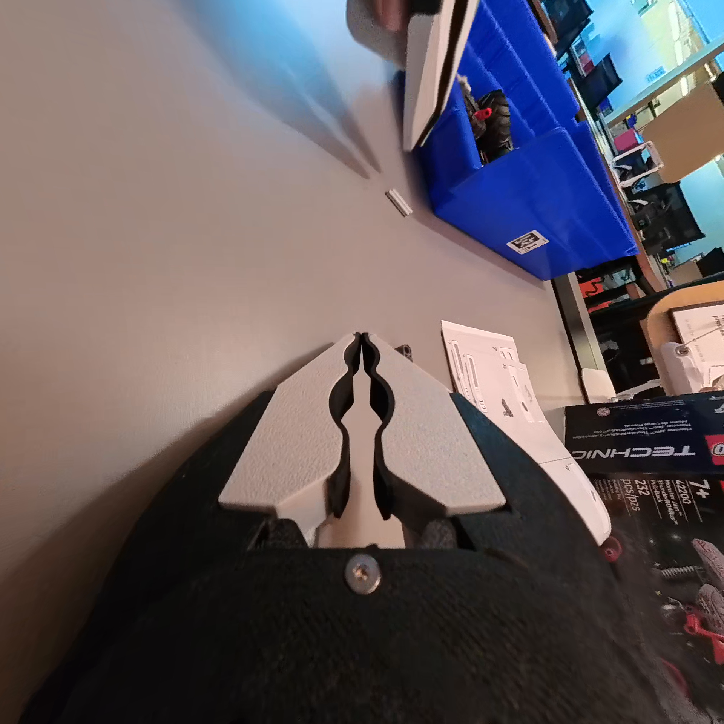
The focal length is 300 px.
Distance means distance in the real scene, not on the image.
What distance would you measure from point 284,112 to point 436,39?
0.09 metres

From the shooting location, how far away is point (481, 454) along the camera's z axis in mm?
75

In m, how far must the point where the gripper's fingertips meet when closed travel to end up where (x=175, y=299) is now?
0.08

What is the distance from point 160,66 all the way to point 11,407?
0.513ft

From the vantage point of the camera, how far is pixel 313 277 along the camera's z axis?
0.16 m

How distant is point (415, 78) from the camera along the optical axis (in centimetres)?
16.8

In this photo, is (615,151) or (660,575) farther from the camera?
(615,151)

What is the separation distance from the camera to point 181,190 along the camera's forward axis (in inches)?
5.07

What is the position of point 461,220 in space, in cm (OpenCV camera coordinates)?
(9.3, -13.2, 28.4)

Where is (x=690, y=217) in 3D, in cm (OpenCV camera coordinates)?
(193.0, -84.7, 178.3)

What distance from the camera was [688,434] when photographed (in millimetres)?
256

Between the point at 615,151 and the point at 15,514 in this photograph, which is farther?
the point at 615,151

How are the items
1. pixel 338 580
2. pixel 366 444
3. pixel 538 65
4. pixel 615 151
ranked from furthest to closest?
pixel 615 151, pixel 538 65, pixel 366 444, pixel 338 580

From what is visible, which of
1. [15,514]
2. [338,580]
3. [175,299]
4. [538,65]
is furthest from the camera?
[538,65]

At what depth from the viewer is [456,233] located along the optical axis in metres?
0.30

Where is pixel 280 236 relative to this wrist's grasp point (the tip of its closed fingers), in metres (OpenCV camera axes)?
(-0.042, -0.050, 0.003)

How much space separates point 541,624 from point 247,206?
175mm

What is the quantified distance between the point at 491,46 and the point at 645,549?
50.0 centimetres

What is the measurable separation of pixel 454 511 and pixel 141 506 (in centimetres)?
9.3

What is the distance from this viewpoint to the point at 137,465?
95mm

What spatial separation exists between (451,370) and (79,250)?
0.20m

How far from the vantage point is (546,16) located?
7.225 ft

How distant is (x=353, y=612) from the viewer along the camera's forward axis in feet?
0.15

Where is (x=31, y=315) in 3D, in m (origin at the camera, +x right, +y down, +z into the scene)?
(-0.097, -0.014, 0.089)

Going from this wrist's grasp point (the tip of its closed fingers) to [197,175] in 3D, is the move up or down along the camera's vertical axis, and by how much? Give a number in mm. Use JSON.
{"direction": "up", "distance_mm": 69}

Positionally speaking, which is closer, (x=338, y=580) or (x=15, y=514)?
(x=338, y=580)

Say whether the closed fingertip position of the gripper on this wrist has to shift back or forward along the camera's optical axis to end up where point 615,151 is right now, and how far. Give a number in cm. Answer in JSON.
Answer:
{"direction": "forward", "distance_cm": 435.4}
